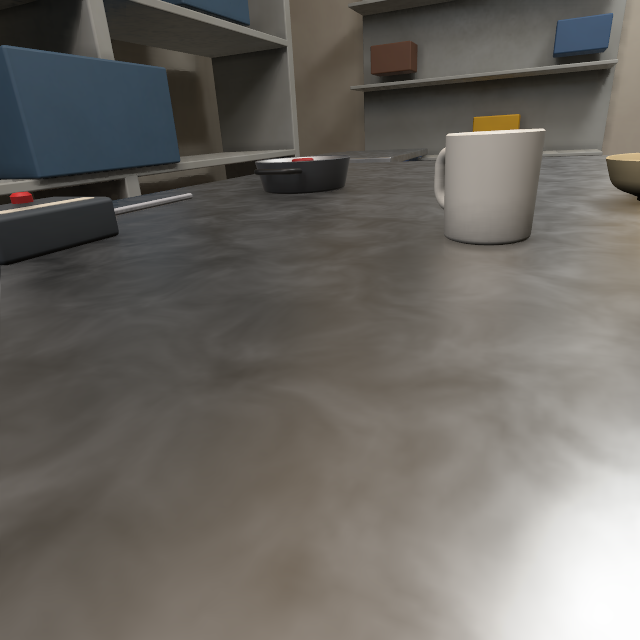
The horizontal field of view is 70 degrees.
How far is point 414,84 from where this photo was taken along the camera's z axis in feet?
9.37

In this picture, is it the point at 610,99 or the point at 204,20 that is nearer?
the point at 204,20

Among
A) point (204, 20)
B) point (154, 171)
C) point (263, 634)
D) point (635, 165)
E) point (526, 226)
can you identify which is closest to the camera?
point (263, 634)

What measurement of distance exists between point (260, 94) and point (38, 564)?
258.7cm

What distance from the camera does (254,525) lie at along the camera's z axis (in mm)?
124

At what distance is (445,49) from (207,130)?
62.52 inches

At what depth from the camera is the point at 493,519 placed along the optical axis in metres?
0.12

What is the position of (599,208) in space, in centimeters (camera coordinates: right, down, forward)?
(32.3, -12.9, 52.7)

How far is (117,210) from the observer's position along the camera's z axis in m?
0.69

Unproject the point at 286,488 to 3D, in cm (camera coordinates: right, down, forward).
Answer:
(-1.0, 5.0, 13.7)

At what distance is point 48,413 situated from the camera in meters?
0.18

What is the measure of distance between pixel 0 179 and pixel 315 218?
1115 millimetres

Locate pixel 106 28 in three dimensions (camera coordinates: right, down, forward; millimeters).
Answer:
(-616, -842, 1317)

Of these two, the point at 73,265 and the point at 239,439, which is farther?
the point at 73,265

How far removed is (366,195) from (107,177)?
0.98 metres

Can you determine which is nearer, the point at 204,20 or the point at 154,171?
the point at 154,171

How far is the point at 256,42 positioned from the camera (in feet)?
6.85

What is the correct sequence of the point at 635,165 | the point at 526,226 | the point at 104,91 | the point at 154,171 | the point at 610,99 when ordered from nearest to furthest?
the point at 526,226
the point at 635,165
the point at 104,91
the point at 154,171
the point at 610,99

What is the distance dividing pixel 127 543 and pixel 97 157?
143.1cm

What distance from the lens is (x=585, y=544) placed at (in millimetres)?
113

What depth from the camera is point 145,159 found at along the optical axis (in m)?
1.48

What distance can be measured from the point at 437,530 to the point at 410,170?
3.702 ft

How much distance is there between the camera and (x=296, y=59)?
3339mm
